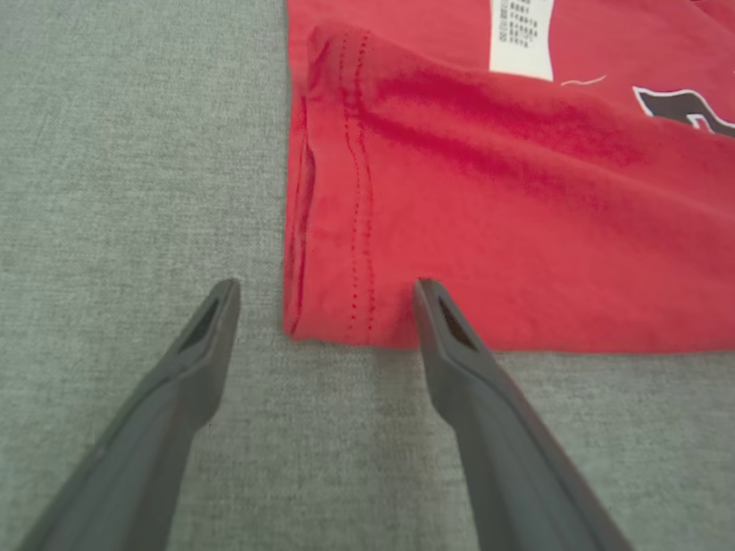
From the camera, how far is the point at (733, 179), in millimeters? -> 158 mm
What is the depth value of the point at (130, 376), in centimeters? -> 9.3 cm
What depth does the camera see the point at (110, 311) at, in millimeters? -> 98 mm
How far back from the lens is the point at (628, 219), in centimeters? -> 13.5 cm
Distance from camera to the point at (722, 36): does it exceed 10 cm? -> yes
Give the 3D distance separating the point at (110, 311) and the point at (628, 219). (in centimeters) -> 14.6 cm
